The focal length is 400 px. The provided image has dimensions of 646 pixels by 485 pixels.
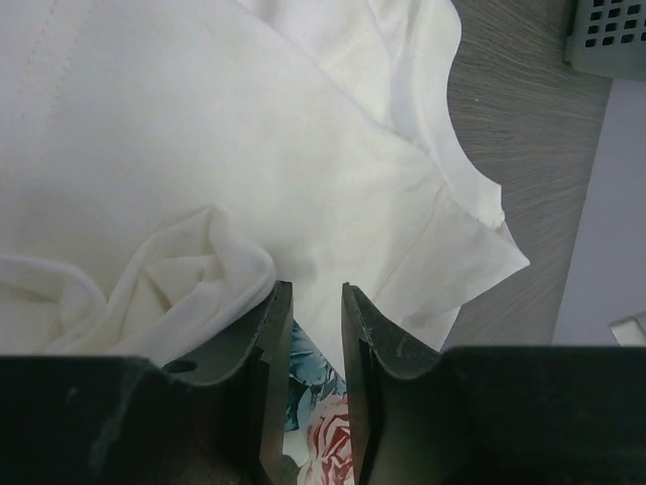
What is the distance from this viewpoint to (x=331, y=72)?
6.32 inches

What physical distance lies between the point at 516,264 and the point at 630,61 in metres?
0.208

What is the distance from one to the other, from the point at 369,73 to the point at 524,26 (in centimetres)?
19.1

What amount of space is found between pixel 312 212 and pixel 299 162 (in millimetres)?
22

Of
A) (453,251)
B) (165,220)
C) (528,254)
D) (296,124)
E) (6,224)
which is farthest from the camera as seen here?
(528,254)

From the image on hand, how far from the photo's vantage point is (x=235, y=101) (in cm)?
14.0

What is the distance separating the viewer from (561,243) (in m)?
0.533

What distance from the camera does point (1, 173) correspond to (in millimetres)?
102

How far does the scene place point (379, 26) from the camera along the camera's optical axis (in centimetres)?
17.2

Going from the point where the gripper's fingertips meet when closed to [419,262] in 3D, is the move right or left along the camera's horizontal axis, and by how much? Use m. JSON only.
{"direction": "right", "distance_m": 0.057}

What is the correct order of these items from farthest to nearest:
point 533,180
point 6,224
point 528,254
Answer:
point 528,254
point 533,180
point 6,224

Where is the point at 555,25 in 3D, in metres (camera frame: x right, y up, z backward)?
(0.196, 0.185, -0.332)

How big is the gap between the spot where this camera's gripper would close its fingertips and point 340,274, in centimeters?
3.7

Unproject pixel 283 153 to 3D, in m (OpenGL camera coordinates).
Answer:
(-0.016, 0.036, -0.156)

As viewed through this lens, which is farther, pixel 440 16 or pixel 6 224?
pixel 440 16

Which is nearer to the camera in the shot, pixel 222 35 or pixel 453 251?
pixel 222 35

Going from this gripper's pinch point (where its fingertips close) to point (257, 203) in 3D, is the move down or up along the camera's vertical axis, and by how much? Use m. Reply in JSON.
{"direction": "up", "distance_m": 0.034}

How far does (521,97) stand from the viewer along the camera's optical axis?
1.029 feet

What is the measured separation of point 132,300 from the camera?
0.120m

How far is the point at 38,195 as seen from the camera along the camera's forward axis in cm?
10.8

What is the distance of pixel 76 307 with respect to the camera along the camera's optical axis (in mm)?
113

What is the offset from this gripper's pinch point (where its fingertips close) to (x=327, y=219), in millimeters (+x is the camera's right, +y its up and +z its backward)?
(5, 29, -26)

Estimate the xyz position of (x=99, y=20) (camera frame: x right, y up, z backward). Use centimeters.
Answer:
(-6.3, 6.3, -11.0)

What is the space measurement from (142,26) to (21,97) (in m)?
0.040

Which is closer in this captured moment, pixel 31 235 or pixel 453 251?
pixel 31 235

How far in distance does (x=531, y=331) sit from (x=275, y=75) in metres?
0.504

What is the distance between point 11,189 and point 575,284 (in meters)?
0.736
